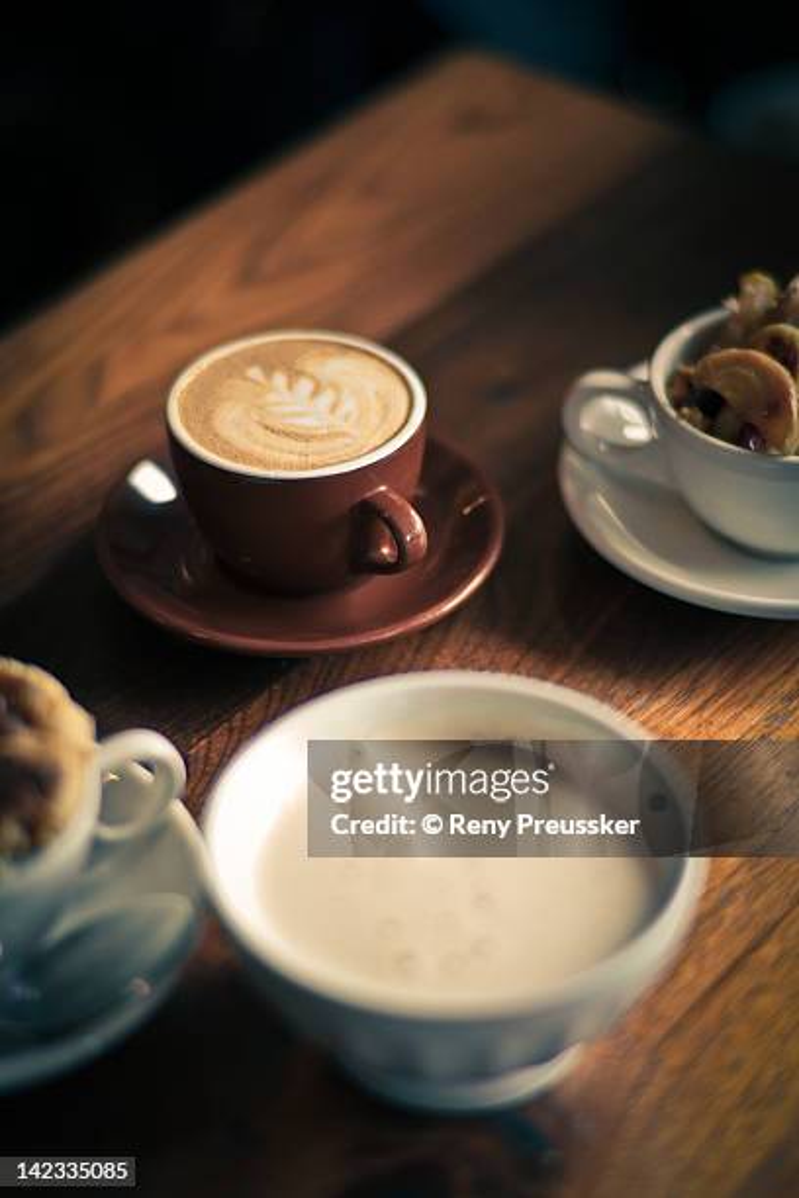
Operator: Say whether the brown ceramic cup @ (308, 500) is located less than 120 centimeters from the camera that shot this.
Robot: yes
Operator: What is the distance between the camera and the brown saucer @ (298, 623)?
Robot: 79.8 centimeters
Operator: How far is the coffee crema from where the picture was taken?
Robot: 82.3 centimeters
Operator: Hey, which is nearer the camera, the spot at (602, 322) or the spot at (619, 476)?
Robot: the spot at (619, 476)
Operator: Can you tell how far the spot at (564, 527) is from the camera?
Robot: 86.6 centimeters
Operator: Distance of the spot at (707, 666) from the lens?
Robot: 79.7 centimeters
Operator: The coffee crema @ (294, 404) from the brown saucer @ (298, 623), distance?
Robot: 8.5 centimeters
